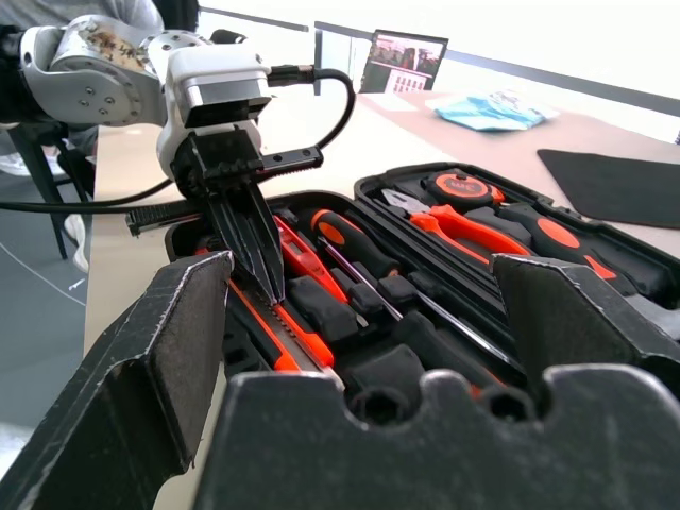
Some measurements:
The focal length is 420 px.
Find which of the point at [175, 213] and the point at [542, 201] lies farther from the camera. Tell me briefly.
The point at [542, 201] is more distant.
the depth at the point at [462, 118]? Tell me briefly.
64.6 centimeters or so.
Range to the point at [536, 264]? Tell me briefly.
Roughly 8.4 centimeters.
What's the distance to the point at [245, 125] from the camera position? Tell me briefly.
The point at [245, 125] sits about 24.0 centimeters away.
